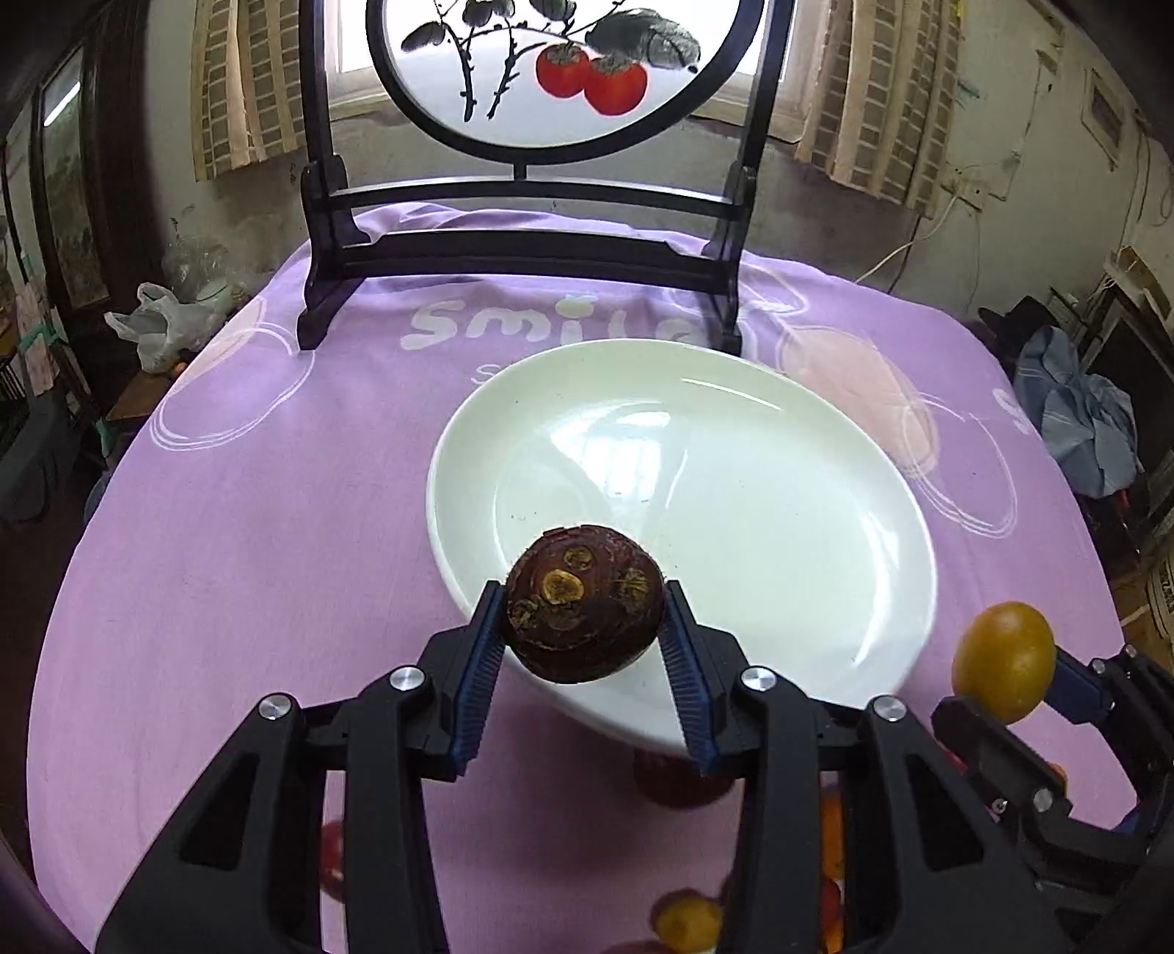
Operator: To put the white oval plate seen at column 789, row 528 at the image centre by sliding the object itself, should it move left or right?
Robot: left
Operator: Should a rope on the white oval plate seen at column 789, row 528 be pulled leftwards to centre it in the frame?
Robot: yes
